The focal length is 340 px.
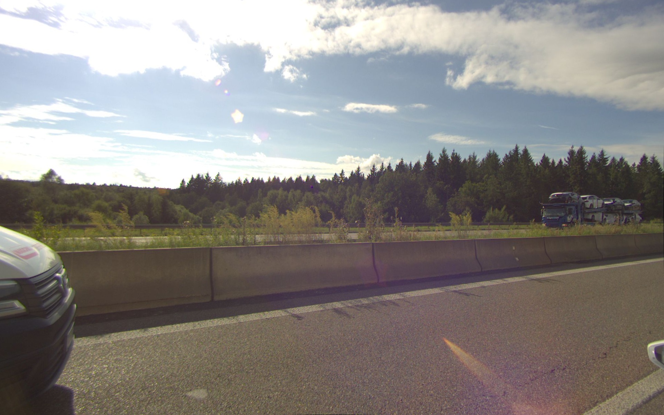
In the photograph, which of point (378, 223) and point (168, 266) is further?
point (378, 223)

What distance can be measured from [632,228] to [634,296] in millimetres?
13265

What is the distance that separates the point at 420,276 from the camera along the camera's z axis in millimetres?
8095

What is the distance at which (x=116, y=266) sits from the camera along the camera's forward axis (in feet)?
17.0

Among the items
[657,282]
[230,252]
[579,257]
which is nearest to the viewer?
[230,252]

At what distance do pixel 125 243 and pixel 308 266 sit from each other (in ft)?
10.5

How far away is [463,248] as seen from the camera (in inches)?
363

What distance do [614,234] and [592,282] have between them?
8886 millimetres

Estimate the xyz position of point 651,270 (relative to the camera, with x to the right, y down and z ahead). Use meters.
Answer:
(8.51, 1.56, 9.16)

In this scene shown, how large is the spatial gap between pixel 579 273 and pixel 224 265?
8.61m

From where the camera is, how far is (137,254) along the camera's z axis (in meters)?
5.36

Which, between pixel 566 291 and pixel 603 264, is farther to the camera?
pixel 603 264

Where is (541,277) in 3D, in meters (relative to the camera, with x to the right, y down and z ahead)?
(4.85, 1.52, 7.98)

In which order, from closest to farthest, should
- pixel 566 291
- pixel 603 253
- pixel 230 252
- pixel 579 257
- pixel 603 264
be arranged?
pixel 230 252 < pixel 566 291 < pixel 603 264 < pixel 579 257 < pixel 603 253

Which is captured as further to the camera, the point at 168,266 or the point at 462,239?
the point at 462,239

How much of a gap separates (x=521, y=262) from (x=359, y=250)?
5.86 metres

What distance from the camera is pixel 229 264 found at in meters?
6.06

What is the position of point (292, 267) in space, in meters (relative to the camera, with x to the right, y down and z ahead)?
(-0.83, 1.07, 6.66)

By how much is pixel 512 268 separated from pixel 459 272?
1.81 m

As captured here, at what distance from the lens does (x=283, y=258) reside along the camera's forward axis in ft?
21.5

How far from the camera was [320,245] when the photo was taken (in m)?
7.01

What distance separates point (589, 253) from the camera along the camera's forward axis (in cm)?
1252

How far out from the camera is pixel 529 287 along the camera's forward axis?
272 inches
